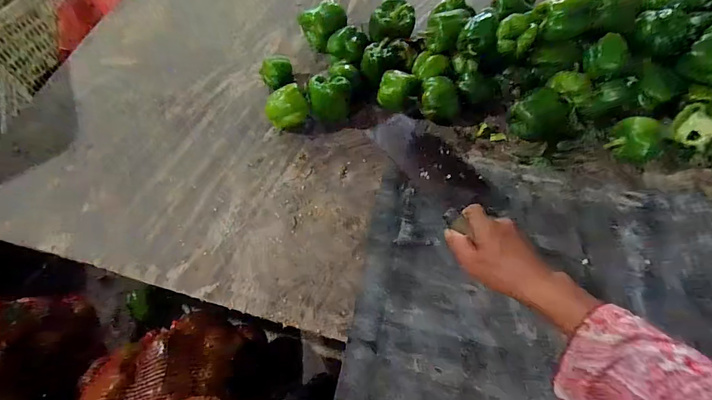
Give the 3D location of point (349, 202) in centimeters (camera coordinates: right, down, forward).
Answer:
(-1.1, 0.4, 53.1)

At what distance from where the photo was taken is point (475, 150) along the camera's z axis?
569mm

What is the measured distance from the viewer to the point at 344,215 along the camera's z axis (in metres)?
0.52

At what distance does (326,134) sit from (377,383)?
372 mm

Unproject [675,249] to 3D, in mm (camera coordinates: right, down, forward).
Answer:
(393, 61, 456)

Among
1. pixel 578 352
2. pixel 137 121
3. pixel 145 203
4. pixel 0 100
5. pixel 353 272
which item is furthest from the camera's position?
pixel 0 100

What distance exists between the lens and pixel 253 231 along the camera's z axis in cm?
51.1

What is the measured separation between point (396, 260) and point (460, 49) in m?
0.37

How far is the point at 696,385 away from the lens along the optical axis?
0.26m

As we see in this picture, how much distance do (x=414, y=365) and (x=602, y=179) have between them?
0.39 metres

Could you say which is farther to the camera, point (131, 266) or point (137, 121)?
point (137, 121)

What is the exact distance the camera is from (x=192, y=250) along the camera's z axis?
49.7 cm

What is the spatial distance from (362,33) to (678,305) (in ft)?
1.96

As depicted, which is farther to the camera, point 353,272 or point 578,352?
point 353,272

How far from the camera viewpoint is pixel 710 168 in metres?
0.54

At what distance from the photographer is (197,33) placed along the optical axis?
760 millimetres

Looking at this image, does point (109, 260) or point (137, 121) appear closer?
point (109, 260)

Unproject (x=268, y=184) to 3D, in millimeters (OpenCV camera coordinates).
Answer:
(-141, -25, 549)

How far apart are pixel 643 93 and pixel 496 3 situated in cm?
28.5

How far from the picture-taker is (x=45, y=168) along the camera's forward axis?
0.58 m

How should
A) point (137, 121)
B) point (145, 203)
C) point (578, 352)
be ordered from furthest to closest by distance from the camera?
1. point (137, 121)
2. point (145, 203)
3. point (578, 352)

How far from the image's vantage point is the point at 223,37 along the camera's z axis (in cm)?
74.1

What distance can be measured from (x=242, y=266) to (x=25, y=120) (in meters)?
0.79
